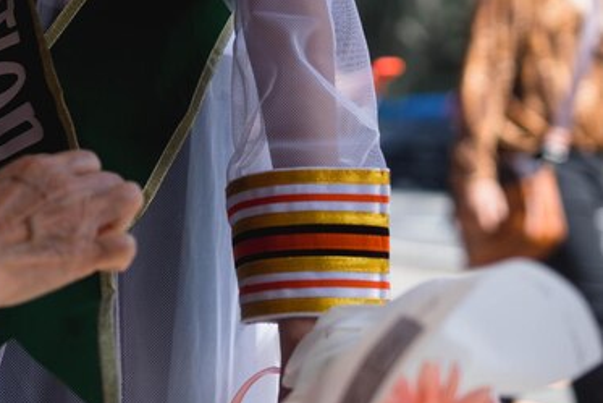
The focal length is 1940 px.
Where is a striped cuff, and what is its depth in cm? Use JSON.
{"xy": [309, 240], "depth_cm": 123.8}
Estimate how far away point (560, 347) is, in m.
1.074
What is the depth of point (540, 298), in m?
1.049
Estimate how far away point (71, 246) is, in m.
1.092
